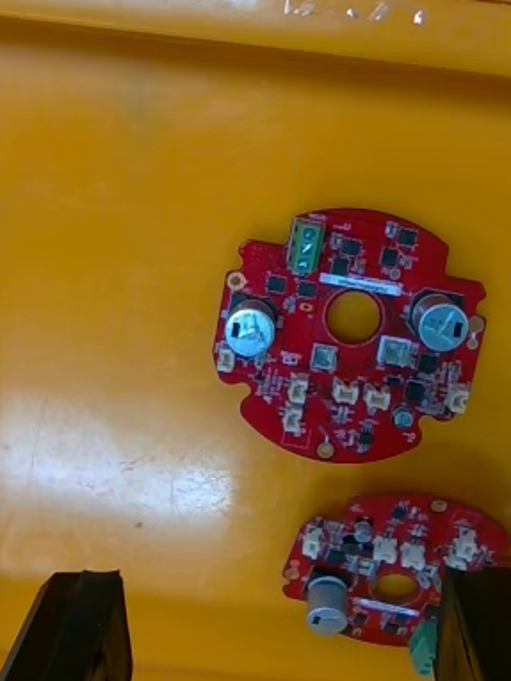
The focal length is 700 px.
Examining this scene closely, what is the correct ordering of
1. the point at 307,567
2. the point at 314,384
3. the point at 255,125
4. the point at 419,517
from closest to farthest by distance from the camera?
1. the point at 255,125
2. the point at 314,384
3. the point at 419,517
4. the point at 307,567

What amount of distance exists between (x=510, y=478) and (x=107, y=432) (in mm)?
157

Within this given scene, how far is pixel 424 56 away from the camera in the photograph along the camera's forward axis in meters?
0.15

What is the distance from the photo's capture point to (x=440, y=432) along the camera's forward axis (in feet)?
0.88

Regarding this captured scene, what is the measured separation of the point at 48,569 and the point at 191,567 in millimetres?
62

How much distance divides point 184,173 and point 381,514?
14.6cm

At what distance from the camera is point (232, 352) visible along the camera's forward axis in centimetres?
24.1

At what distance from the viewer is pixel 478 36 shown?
0.15m

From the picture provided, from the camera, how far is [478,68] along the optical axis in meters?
0.15

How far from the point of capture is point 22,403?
0.914 feet

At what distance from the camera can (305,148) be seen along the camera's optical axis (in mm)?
226

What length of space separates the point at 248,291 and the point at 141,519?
0.12m

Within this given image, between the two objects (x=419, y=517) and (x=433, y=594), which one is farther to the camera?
(x=433, y=594)

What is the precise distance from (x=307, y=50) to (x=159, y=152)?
87 millimetres

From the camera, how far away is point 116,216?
242 mm

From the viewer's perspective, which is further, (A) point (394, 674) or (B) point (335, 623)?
(A) point (394, 674)

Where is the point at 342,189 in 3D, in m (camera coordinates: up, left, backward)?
(0.051, -0.029, -0.230)

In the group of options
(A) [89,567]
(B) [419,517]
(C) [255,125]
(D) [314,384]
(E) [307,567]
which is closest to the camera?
(C) [255,125]

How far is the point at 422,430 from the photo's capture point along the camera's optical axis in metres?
0.27

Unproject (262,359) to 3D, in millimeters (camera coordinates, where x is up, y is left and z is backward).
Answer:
(-6, -3, -248)

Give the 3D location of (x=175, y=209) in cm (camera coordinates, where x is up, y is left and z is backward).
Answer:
(4.5, 2.7, -23.9)

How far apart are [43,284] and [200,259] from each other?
59 mm

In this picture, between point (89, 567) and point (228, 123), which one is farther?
point (89, 567)
